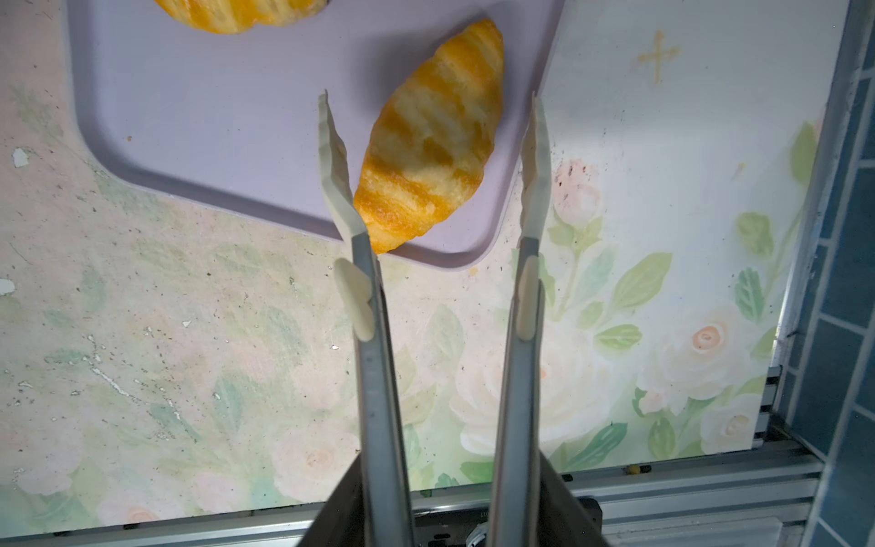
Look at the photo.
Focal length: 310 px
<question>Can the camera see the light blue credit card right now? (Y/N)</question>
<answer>N</answer>
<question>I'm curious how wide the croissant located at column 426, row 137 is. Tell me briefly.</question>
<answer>6 centimetres, roughly.</answer>
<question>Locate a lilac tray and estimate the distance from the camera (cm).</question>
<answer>column 189, row 119, 20 centimetres</answer>
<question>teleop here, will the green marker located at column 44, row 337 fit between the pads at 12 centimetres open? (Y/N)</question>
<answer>I'd need a view that shows the green marker, and this one doesn't.</answer>
